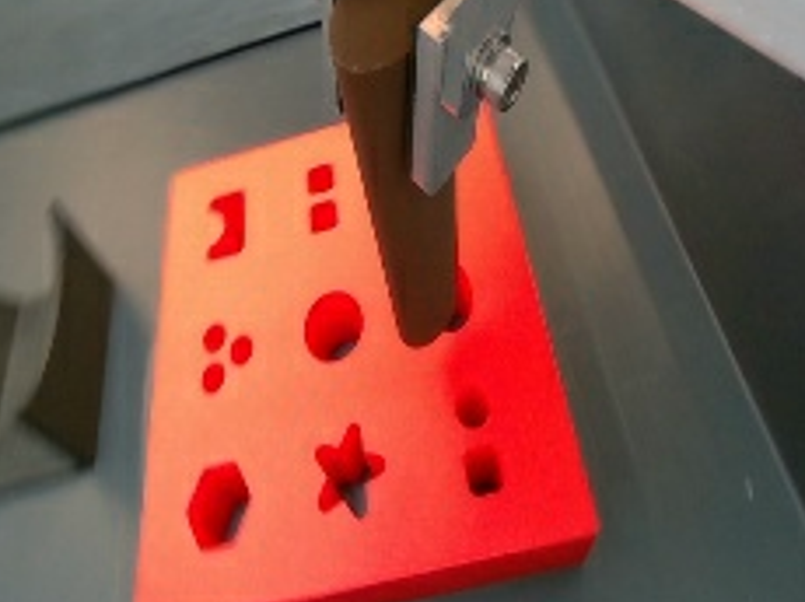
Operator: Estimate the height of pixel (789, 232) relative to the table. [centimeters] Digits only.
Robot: 6.1
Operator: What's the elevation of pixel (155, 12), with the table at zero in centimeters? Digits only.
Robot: 3.4
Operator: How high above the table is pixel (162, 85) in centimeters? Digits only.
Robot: 0.0
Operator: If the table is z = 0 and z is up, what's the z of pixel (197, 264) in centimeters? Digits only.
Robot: 4.9
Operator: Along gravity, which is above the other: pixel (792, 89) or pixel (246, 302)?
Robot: pixel (792, 89)
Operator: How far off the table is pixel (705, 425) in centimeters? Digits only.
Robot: 0.0
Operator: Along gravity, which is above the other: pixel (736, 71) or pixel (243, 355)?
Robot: pixel (736, 71)
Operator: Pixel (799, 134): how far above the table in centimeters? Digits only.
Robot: 8.9
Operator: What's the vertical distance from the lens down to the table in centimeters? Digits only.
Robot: 32.8
